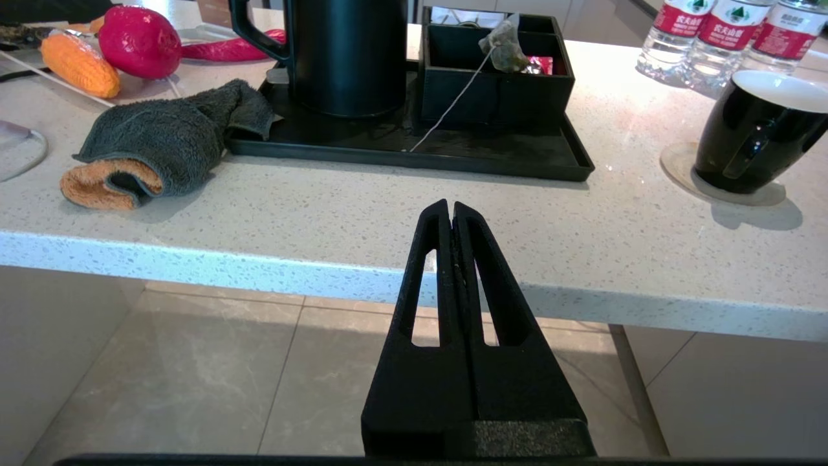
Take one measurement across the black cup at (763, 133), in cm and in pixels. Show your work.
Real span: about 12.5 cm
Opposite edges: (740, 194), (786, 75)
Apparent span = sqrt((786 - 740)^2 + (194 - 75)^2) = 128 px
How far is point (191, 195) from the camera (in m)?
0.355
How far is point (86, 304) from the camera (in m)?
1.116
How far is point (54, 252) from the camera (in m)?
0.320
